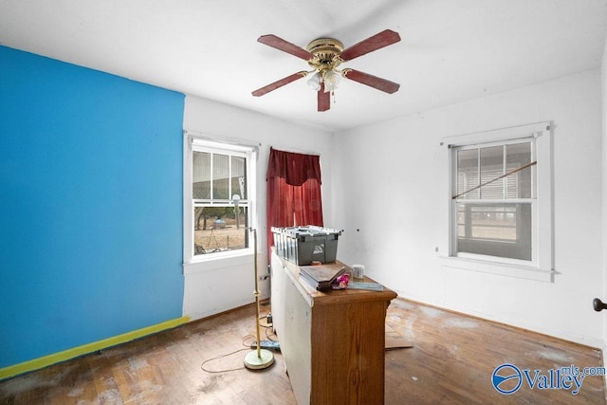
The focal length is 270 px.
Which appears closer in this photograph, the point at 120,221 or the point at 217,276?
the point at 120,221

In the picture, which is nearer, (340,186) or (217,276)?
(217,276)

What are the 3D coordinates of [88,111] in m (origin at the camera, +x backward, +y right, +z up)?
(-2.51, -1.96, 0.83)

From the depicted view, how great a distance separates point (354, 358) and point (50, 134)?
2.93 m

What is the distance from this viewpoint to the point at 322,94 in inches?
88.0

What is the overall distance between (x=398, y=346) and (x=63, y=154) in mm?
3481

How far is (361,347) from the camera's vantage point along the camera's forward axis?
1545 mm

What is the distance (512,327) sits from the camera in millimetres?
2961

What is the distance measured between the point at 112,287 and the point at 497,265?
4.01 metres

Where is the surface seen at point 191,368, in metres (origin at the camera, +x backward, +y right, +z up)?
(-2.27, -0.93, -1.37)

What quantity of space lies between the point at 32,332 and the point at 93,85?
2173mm

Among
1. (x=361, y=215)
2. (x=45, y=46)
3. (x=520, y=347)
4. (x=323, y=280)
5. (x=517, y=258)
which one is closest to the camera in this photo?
(x=323, y=280)

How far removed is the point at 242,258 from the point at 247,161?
1326 mm

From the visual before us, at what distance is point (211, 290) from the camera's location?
3.28 meters

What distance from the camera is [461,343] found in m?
2.65

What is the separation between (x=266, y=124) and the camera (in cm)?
388

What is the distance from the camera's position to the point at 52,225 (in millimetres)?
2324

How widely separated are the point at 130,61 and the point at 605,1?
11.2 feet

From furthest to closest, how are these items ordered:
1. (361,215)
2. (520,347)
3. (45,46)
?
1. (361,215)
2. (520,347)
3. (45,46)

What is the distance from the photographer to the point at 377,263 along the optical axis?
4227 millimetres

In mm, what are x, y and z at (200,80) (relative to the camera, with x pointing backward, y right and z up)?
(-2752, -1032, 1227)

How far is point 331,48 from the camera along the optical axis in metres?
1.98

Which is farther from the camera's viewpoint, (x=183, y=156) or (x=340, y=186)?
(x=340, y=186)
